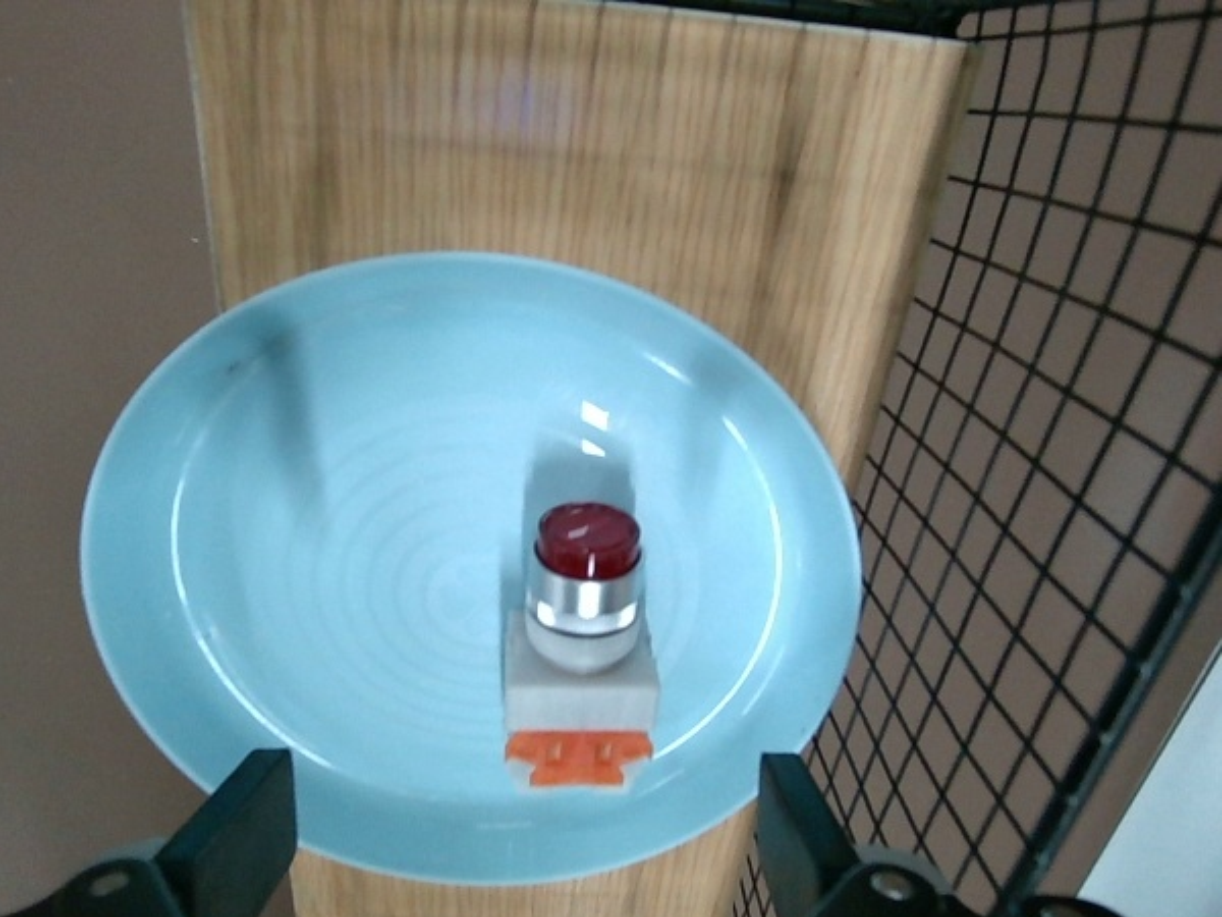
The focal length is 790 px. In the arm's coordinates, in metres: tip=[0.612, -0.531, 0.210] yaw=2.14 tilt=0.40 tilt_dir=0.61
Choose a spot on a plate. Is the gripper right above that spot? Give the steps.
Plate: at (326, 571)
Spot straight below the gripper: (530, 705)
Error right in the image ≈ -0.053 m
Error up in the image ≈ 0.019 m
Image right, in the arm's axes = (cos(yaw), sin(yaw)) = (cos(2.14), sin(2.14)) = (-0.539, 0.842)
Image up, in the arm's axes = (-sin(yaw), cos(yaw)) = (-0.842, -0.539)
Move = error right * image right + error up * image up = -0.053 * (-0.539, 0.842) + 0.019 * (-0.842, -0.539) = (0.013, -0.055) m
Target = tip + move = (0.612, -0.531) + (0.013, -0.055) = (0.625, -0.586) m
Length of the move = sqrt(0.013^2 + (-0.055)^2) = 0.057 m
Lined up (within 0.02 m)? 0.057 >= 0.02, so no
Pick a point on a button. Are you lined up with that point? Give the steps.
Button: at (581, 622)
Spot straight below the gripper: (530, 705)
Error right in the image ≈ 0.012 m
Error up in the image ≈ 0.023 m
Image right, in the arm's axes = (cos(yaw), sin(yaw)) = (cos(2.14), sin(2.14)) = (-0.539, 0.842)
Image up, in the arm's axes = (-sin(yaw), cos(yaw)) = (-0.842, -0.539)
Move = error right * image right + error up * image up = 0.012 * (-0.539, 0.842) + 0.023 * (-0.842, -0.539) = (-0.026, -0.002) m
Target = tip + move = (0.612, -0.531) + (-0.026, -0.002) = (0.586, -0.533) m
Length of the move = sqrt((-0.026)^2 + (-0.002)^2) = 0.026 m
Lined up (within 0.02 m)? 0.026 >= 0.02, so no
